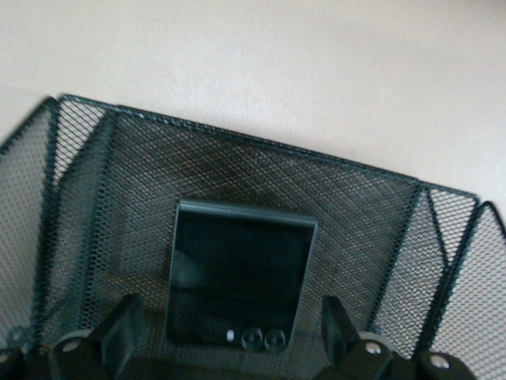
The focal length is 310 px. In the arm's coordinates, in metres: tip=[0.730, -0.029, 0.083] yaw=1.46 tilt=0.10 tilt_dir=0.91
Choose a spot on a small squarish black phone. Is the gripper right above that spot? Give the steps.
Small squarish black phone: at (241, 269)
Going straight down, the gripper lands at: (234, 291)
Offset right in the image ≈ 0.005 m
Offset up in the image ≈ 0.014 m
Image right, in the arm's axes = (cos(yaw), sin(yaw)) = (cos(1.46), sin(1.46)) = (0.111, 0.994)
Image up, in the arm's axes = (-sin(yaw), cos(yaw)) = (-0.994, 0.111)
Move = offset right × image right + offset up × image up = 0.005 × (0.111, 0.994) + 0.014 × (-0.994, 0.111) = (-0.013, 0.007) m
Target = tip + move = (0.730, -0.029) + (-0.013, 0.007) = (0.717, -0.022) m
Length of the move = √((-0.013)² + 0.007²) = 0.015 m
Lined up (within 0.02 m)? 0.015 < 0.02, so yes
